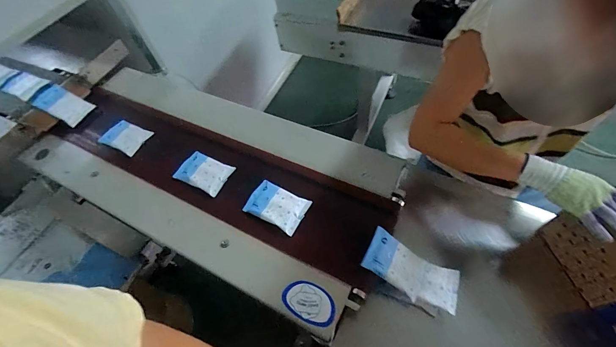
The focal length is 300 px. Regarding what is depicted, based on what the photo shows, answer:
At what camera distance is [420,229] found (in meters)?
0.801

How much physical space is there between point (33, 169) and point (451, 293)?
3.553 feet

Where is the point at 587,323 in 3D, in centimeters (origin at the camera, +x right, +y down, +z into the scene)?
(52.1, 27.9, 55.0)

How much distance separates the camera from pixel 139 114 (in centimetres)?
85.1

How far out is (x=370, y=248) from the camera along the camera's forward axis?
1.840ft

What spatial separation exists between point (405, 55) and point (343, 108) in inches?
19.28

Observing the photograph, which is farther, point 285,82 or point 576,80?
point 285,82

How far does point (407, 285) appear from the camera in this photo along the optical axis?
563mm

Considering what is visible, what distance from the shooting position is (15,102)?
0.811m

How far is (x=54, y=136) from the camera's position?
2.714 ft

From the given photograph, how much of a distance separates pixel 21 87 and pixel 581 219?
4.398 feet

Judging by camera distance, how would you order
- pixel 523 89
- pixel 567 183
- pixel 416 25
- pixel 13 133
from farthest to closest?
pixel 416 25
pixel 13 133
pixel 523 89
pixel 567 183

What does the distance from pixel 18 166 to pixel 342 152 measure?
0.883 meters

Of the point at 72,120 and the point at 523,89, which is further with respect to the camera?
the point at 72,120

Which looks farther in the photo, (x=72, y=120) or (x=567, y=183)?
(x=72, y=120)

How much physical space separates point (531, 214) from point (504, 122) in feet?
0.728

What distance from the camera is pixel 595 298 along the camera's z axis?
53.7 centimetres

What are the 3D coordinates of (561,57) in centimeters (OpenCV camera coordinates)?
(44.8, -20.5, 52.2)

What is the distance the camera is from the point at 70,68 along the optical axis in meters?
0.913

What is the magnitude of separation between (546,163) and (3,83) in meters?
1.357

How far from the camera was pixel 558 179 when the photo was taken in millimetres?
503

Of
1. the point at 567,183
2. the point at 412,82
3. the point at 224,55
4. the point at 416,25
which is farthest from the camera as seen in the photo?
the point at 224,55

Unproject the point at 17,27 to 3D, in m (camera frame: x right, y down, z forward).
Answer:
(-0.737, -0.370, 0.749)
